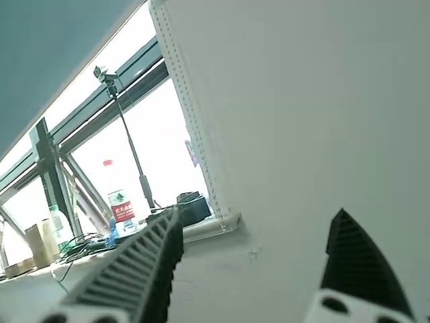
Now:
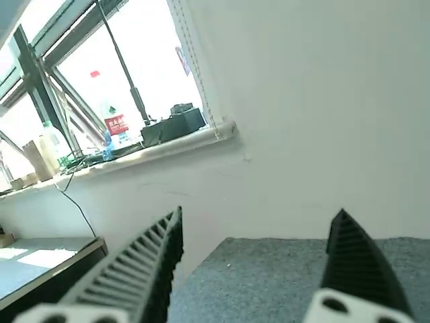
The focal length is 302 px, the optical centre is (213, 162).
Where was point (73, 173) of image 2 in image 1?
[73, 262]
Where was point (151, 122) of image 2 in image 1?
[157, 210]
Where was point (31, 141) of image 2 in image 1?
[35, 225]
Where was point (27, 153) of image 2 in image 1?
[29, 237]
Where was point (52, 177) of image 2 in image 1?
[49, 264]
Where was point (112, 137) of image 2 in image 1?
[117, 224]
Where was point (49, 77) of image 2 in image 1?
[62, 162]
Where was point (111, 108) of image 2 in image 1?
[119, 195]
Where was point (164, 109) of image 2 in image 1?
[170, 197]
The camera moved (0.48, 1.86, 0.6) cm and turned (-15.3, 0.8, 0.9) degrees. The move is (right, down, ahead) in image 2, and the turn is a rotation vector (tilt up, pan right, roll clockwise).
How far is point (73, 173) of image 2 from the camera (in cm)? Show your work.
Match in image 1: (73, 262)
Lens distortion: small
Corrected for the turn = (73, 262) rotated by (15.3, -0.8, -0.9) degrees = (76, 180)
Parallax in y = 180 - 173 = 7 px, too small to triangulate
Depth ≈ 102.5 cm
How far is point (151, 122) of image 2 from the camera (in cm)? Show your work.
Match in image 1: (157, 210)
Lens distortion: small
Corrected for the turn = (157, 210) rotated by (15.3, -0.8, -0.9) degrees = (153, 130)
Parallax in y = 130 - 122 = 8 px, too small to triangulate
Depth ≈ 80.2 cm
